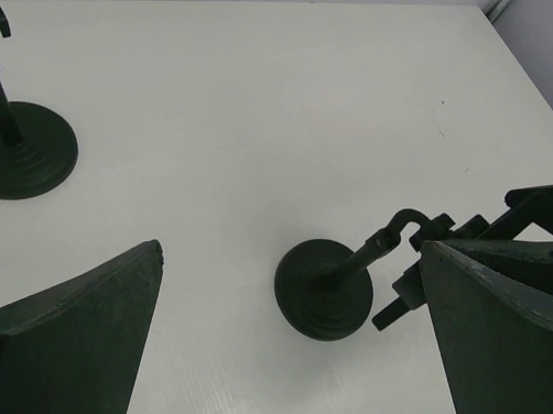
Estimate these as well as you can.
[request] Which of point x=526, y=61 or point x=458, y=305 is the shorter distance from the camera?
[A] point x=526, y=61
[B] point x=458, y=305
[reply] B
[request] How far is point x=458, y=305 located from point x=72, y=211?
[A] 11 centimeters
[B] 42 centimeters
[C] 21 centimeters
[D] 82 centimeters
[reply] B
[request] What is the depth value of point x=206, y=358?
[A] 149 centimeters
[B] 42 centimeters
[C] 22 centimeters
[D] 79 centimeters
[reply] B
